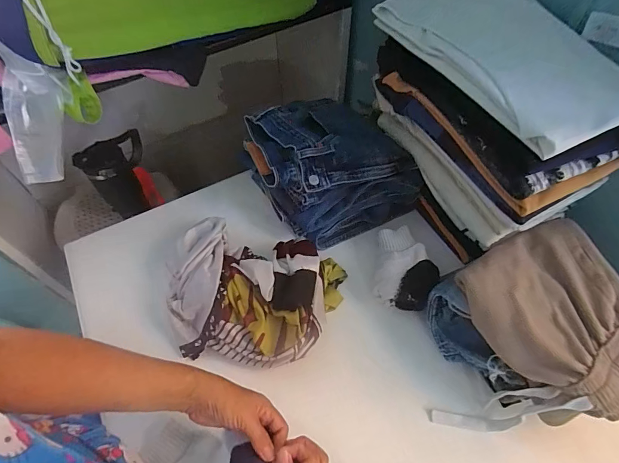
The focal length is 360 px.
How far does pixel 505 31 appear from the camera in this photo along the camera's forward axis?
1.508ft

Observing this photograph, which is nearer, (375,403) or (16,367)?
(16,367)

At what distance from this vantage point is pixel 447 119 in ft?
1.637

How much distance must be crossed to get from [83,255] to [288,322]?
40.9cm

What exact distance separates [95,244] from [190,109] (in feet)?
1.897

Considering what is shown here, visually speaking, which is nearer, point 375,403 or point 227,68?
point 375,403

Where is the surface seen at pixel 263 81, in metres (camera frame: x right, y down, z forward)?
(-0.138, -0.448, 1.079)

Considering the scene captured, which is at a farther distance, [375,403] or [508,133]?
[375,403]

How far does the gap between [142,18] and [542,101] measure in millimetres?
547

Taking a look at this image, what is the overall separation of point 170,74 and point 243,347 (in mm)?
452

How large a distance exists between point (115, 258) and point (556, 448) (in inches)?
28.96

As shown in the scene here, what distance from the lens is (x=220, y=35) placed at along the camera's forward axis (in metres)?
0.602

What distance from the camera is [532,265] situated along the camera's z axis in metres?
0.497

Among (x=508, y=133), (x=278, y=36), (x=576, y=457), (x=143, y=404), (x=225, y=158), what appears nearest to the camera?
(x=143, y=404)

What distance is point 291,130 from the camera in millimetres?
619

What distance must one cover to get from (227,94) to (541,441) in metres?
1.079

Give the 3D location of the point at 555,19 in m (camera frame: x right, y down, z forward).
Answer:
(0.325, -0.281, 0.478)

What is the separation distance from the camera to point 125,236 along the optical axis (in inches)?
26.72

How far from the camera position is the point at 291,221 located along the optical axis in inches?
24.68

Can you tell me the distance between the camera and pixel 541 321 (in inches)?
17.37

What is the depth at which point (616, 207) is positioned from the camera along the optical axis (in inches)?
21.49

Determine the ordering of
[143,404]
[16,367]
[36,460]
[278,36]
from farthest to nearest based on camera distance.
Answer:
1. [278,36]
2. [143,404]
3. [16,367]
4. [36,460]

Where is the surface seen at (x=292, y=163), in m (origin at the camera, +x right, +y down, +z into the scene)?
(-0.027, -0.108, 0.575)
